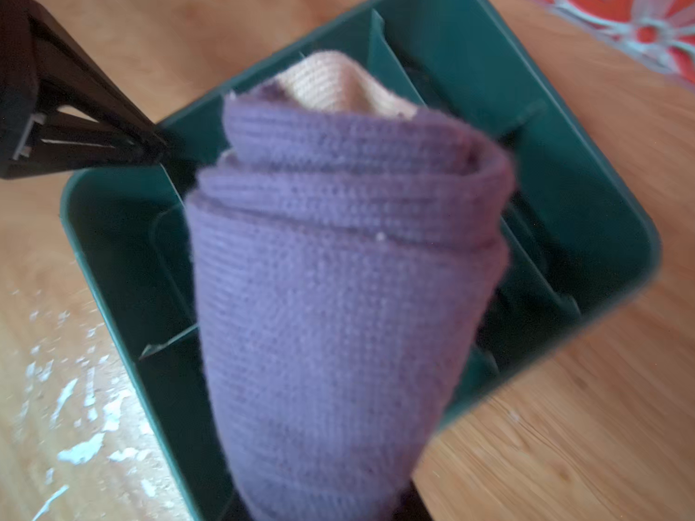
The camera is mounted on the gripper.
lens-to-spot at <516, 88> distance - 21 centimetres.
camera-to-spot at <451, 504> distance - 24 centimetres.
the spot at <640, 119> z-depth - 31 centimetres.
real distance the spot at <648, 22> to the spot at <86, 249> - 52 centimetres.
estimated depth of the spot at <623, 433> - 25 centimetres.
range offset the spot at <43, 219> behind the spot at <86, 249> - 12 centimetres.
